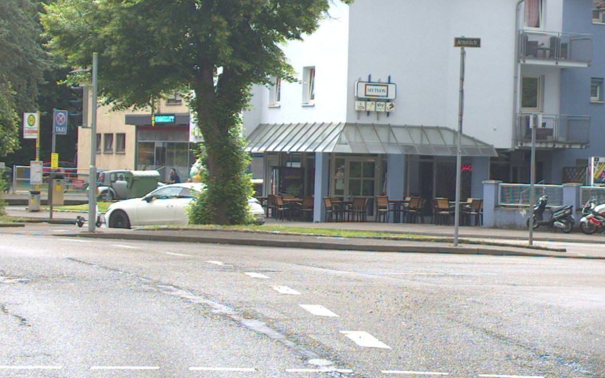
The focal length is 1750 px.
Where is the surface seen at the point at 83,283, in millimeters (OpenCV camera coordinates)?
(-2712, 1165, 21864)

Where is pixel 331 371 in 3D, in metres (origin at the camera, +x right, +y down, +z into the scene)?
(0.21, 1.33, 12.88)

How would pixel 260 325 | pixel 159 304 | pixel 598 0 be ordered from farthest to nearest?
pixel 598 0, pixel 159 304, pixel 260 325

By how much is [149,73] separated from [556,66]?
2390 centimetres

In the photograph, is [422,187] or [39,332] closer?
[39,332]

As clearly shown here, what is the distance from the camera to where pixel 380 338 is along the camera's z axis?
15.5 m

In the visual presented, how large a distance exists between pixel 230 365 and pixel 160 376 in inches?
38.4

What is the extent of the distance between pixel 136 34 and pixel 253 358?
2673cm

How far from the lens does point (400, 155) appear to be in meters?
63.2

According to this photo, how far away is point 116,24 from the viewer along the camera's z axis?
134ft

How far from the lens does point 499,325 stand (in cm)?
1762

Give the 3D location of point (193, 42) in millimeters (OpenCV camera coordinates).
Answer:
(-2493, -3312, 40091)

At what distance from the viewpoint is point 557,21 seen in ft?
206

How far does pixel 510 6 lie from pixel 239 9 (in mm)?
21751

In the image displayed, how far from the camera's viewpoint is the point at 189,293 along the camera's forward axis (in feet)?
67.7

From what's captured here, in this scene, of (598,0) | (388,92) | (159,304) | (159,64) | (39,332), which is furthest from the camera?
(598,0)

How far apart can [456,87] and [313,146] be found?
5400 millimetres

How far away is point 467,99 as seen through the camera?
60429mm

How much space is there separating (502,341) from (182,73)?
25705 millimetres

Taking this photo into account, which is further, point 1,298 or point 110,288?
point 110,288

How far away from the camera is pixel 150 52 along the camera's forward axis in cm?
4012

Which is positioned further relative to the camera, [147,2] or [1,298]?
[147,2]

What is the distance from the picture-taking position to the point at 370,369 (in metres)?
13.1
